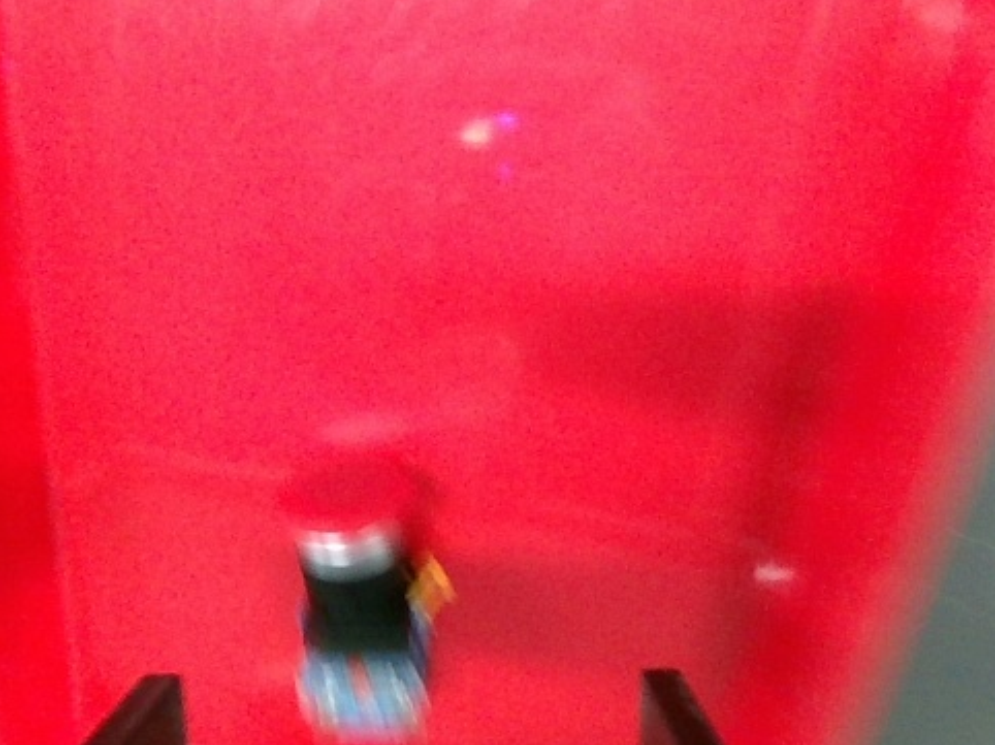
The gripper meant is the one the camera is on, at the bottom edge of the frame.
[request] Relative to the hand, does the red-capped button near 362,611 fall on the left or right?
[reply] left
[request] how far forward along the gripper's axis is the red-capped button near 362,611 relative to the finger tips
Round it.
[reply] 0.05 metres
